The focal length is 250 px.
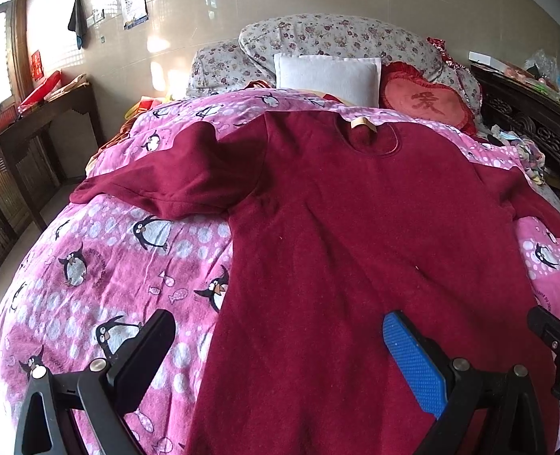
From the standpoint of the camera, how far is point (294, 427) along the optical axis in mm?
124

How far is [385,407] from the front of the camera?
0.416 ft

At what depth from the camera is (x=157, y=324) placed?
0.088 metres

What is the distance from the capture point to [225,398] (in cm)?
13.9

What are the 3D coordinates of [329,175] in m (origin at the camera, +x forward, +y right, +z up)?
(0.308, 0.063, 0.067)

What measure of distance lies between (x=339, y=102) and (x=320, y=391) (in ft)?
2.538

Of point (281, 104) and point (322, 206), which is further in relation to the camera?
point (281, 104)

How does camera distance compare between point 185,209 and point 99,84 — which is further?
point 99,84

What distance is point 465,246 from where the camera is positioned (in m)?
0.218

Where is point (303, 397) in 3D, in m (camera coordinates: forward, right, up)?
(0.140, 0.016, -0.116)

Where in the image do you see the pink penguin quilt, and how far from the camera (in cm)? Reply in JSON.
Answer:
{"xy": [104, 266], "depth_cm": 22.4}

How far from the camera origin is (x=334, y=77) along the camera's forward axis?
28.82 inches

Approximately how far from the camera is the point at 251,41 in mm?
805

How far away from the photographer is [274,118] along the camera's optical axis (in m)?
0.337

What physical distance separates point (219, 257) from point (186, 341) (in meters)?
0.095

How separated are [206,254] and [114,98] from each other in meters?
1.699

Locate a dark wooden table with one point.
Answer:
(36, 129)

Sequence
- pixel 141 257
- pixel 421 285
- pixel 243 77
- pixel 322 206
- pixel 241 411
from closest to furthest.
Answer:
pixel 241 411 → pixel 421 285 → pixel 141 257 → pixel 322 206 → pixel 243 77

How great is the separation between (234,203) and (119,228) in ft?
0.486

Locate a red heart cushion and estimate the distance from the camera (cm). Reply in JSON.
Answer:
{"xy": [430, 101], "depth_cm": 70.2}
